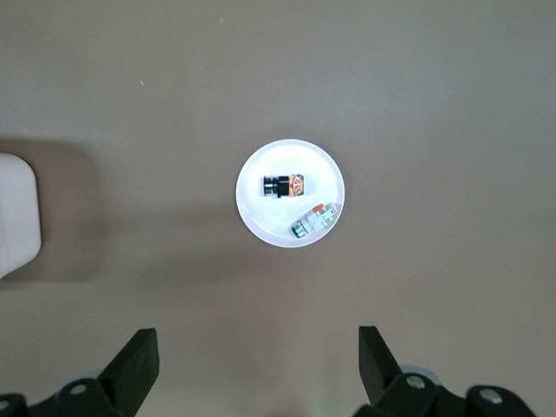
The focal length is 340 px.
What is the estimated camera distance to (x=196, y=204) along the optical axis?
23.72 inches

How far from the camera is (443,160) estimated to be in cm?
58.1

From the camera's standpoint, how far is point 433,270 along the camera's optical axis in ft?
2.01

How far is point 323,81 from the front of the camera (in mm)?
564

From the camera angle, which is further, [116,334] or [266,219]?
[116,334]

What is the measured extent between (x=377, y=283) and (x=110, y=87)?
57.7 centimetres

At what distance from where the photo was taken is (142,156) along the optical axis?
0.59 meters

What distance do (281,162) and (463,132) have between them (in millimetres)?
314

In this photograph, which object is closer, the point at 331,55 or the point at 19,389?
the point at 331,55

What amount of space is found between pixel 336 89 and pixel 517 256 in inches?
17.38

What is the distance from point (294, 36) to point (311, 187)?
0.814 ft

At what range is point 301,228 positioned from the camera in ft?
1.89

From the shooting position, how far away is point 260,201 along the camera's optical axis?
597 mm

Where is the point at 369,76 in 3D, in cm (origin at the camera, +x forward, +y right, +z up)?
(56.1, 15.2, 21.9)

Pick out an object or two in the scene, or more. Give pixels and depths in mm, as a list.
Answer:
- plate (262, 218): 602 mm

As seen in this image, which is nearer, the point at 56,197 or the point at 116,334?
the point at 56,197

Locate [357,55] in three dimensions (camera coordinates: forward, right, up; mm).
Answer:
(556, 130, 250)

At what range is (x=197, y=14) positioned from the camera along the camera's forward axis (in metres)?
0.55
